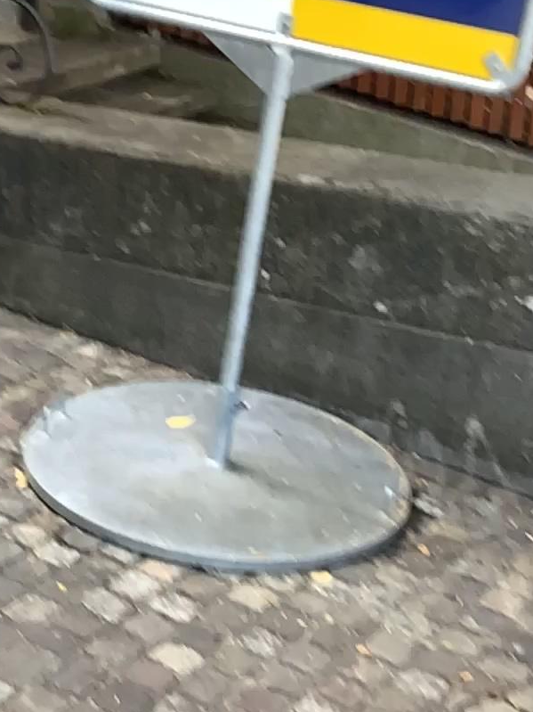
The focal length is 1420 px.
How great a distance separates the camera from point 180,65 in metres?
4.48

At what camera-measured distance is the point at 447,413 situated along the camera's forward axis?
12.1ft

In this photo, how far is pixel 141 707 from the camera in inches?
99.0

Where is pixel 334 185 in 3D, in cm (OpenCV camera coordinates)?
(17, -44, 370)

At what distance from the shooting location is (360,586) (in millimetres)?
3038

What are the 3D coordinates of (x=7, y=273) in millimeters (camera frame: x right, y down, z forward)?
(-781, -250, 4243)

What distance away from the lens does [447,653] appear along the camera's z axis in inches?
111

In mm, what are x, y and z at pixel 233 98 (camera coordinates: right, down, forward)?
(-96, -751, 4160)

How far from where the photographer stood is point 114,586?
288cm

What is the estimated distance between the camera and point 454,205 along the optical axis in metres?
3.56

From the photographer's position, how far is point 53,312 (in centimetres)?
418

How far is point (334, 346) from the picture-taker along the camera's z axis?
380cm
